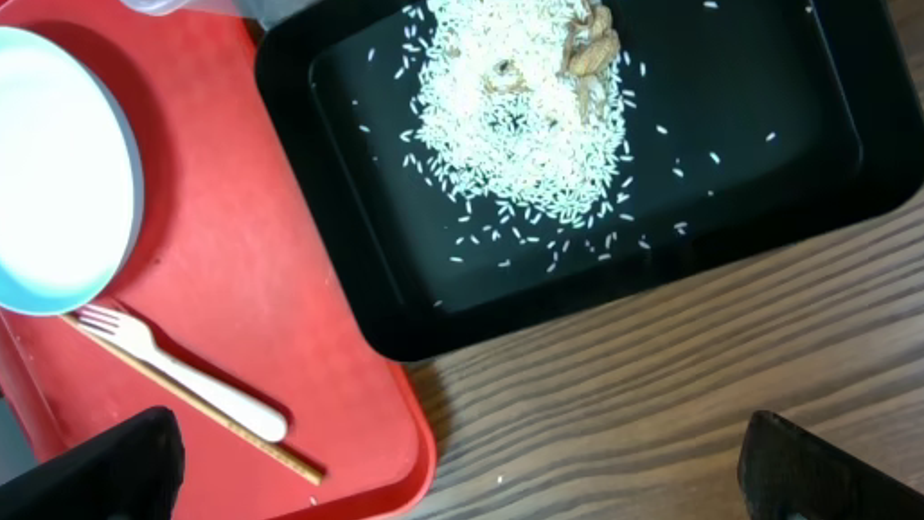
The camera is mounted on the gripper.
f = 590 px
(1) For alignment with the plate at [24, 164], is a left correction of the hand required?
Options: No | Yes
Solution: Yes
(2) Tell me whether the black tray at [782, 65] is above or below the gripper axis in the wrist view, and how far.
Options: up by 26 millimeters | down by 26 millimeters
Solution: up by 26 millimeters
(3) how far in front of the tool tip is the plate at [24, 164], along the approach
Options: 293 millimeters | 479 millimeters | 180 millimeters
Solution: 293 millimeters
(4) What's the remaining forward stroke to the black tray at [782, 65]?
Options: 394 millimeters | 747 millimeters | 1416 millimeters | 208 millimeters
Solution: 208 millimeters
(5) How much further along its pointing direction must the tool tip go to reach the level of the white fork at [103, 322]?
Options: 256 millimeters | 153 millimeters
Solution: 256 millimeters
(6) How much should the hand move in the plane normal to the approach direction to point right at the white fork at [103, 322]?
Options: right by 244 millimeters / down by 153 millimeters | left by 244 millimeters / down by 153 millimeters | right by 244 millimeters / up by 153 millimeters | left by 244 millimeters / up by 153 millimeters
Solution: left by 244 millimeters / down by 153 millimeters
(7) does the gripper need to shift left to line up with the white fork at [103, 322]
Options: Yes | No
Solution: Yes
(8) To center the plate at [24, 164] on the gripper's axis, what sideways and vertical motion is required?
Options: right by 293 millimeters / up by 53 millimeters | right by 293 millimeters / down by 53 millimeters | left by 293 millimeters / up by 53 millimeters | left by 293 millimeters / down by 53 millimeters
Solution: left by 293 millimeters / down by 53 millimeters
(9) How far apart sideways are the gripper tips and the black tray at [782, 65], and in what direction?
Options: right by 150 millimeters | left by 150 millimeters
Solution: right by 150 millimeters
